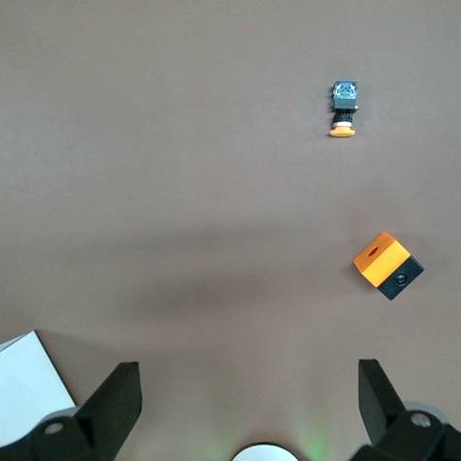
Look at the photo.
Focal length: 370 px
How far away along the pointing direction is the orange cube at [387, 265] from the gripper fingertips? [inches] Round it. 15 in
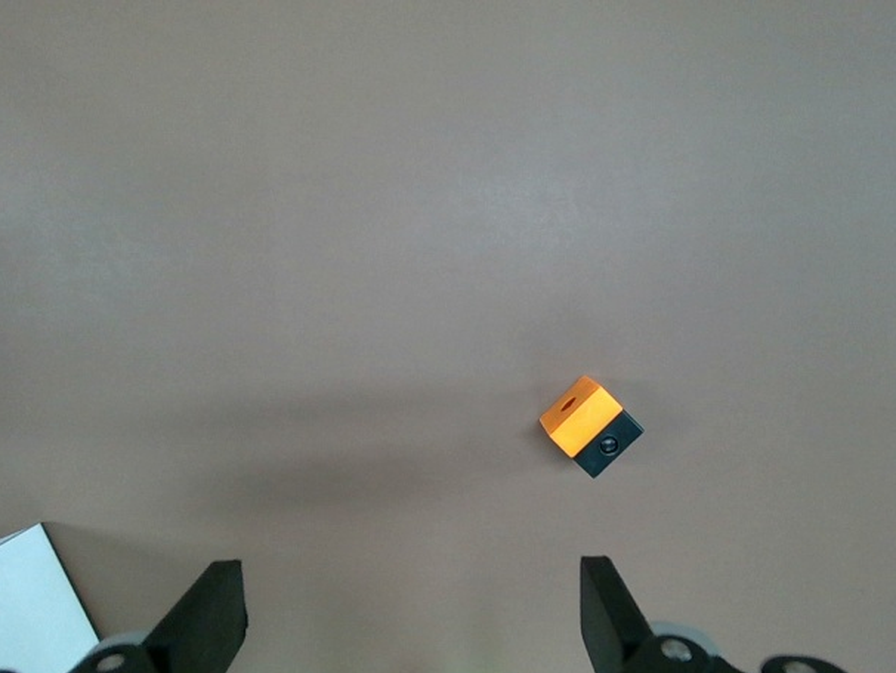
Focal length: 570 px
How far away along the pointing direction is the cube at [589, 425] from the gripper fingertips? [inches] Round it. 16 in
